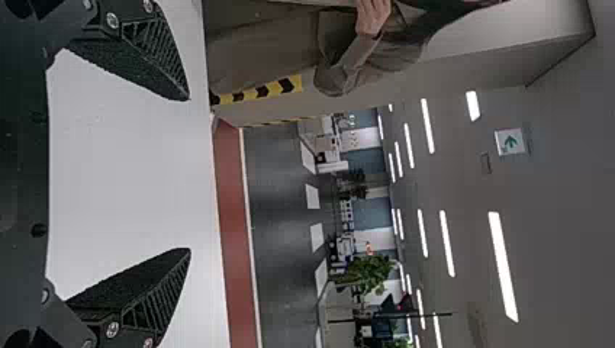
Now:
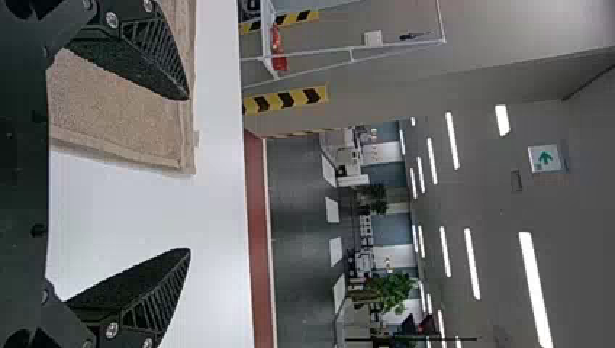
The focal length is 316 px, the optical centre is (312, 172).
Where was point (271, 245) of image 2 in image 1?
[251, 234]
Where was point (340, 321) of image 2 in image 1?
[322, 304]
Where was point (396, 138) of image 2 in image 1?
[375, 124]
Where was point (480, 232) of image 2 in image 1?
[454, 214]
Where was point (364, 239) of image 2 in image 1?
[345, 224]
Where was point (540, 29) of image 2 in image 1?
[503, 19]
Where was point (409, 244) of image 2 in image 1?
[389, 227]
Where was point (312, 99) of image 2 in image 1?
[287, 88]
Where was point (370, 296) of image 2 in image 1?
[352, 279]
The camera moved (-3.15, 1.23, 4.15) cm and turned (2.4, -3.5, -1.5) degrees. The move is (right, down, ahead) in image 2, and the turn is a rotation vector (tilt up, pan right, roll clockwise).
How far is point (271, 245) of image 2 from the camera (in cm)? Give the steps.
Match in image 1: (251, 234)
Lens distortion: small
Corrected for the turn = (251, 234) rotated by (-2.4, 3.5, 1.5) degrees = (269, 246)
Shift in x = 269 − 271 = -2 px, too small to triangulate
Estimated depth ≈ 327.6 cm
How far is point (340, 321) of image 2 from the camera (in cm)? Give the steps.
Match in image 1: (322, 304)
Lens distortion: small
Corrected for the turn = (322, 304) rotated by (-2.4, 3.5, 1.5) degrees = (338, 321)
Shift in x = 338 − 340 = -2 px, too small to triangulate
Estimated depth ≈ 652.7 cm
